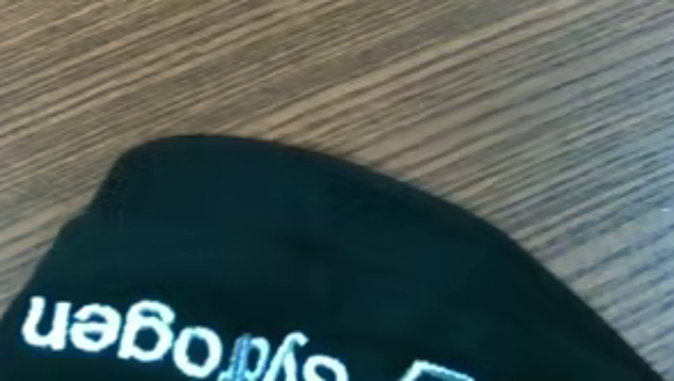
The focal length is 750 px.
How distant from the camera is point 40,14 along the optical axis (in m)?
0.133

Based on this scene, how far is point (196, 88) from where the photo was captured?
5.20 inches

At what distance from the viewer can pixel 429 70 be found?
137 millimetres

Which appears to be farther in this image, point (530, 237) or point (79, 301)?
point (530, 237)

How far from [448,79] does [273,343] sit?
0.059 meters

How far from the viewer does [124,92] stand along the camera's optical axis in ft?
0.429

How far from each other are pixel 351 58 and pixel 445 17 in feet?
0.064

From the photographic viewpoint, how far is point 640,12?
0.471ft

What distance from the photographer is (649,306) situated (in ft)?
0.422

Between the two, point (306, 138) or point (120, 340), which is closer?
point (120, 340)

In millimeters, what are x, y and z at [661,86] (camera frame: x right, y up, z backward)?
(58, 19, -140)

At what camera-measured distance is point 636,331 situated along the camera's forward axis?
127mm

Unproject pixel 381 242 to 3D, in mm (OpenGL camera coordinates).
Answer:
(7, -8, -118)

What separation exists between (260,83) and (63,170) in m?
0.038

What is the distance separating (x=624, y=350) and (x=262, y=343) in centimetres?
5.8

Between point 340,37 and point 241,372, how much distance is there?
0.064 metres

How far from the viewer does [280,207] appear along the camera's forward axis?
0.118m

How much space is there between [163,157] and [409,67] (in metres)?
0.047

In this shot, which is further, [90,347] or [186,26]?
[186,26]

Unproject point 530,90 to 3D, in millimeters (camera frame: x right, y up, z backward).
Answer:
(34, 18, -137)

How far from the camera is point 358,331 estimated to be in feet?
0.362
